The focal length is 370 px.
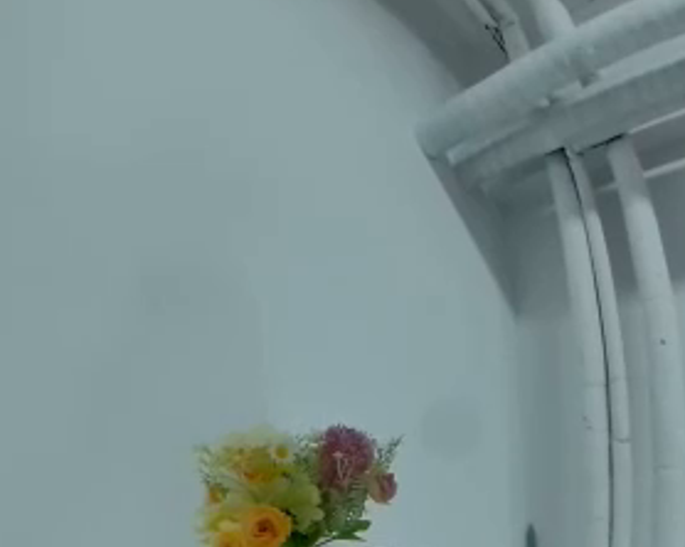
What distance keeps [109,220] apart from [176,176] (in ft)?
0.47

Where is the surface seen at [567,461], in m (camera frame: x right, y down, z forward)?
(0.742, 0.582, 0.974)

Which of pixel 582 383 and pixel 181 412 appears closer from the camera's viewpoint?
pixel 181 412

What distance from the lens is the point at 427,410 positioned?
0.82m

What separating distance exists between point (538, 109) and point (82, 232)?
1.22 metres

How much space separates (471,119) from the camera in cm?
108.0

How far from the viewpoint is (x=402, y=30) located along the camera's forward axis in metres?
1.44

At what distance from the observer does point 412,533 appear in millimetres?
663

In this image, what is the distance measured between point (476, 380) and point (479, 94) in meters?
0.83

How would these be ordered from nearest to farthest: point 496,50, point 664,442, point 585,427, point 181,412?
point 181,412 → point 664,442 → point 585,427 → point 496,50

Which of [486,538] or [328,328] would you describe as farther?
[486,538]

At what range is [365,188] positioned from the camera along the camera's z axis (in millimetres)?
935

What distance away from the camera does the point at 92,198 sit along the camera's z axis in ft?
1.72

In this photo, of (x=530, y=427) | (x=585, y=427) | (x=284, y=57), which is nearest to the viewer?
(x=585, y=427)

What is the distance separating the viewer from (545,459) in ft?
3.36

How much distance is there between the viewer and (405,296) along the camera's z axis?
899 millimetres

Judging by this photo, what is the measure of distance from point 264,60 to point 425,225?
586mm

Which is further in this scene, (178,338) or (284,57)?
(284,57)

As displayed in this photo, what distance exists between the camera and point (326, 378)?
0.67 meters

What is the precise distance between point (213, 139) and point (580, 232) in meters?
0.97

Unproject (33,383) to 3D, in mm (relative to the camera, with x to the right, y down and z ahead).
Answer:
(-396, 115, 387)

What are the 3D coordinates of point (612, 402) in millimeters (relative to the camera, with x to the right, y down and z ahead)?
(676, 290, 752)

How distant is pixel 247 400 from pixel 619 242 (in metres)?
1.18
